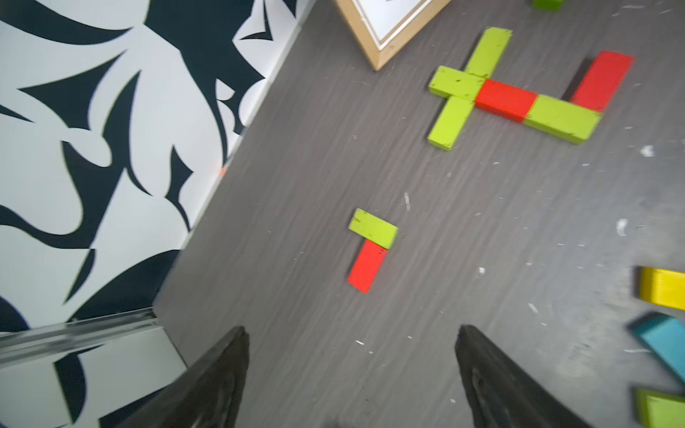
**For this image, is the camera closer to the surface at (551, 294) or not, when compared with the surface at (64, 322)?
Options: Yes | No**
Yes

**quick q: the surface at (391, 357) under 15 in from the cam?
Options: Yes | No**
Yes

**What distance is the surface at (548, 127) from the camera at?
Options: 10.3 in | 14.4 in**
10.3 in

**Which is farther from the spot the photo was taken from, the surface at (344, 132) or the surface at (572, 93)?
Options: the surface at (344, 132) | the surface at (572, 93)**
the surface at (344, 132)

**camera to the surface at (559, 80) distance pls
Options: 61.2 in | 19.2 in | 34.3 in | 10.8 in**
10.8 in

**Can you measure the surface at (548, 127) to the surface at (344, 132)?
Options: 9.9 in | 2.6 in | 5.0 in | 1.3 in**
9.9 in

